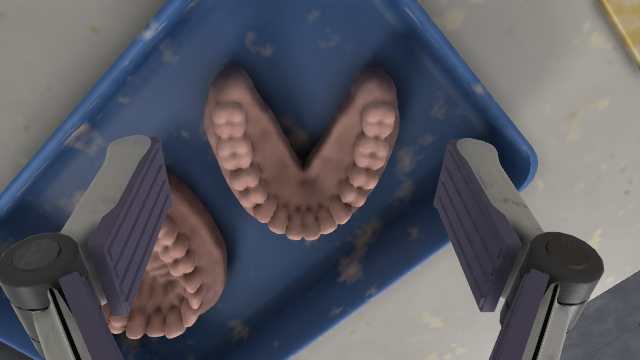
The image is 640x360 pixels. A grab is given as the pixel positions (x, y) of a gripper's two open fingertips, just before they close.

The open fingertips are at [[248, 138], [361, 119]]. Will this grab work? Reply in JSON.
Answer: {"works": false, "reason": "too_narrow"}

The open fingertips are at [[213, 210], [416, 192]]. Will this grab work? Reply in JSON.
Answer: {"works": false, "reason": "slips"}

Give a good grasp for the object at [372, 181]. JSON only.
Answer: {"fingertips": [[207, 178], [418, 107]]}

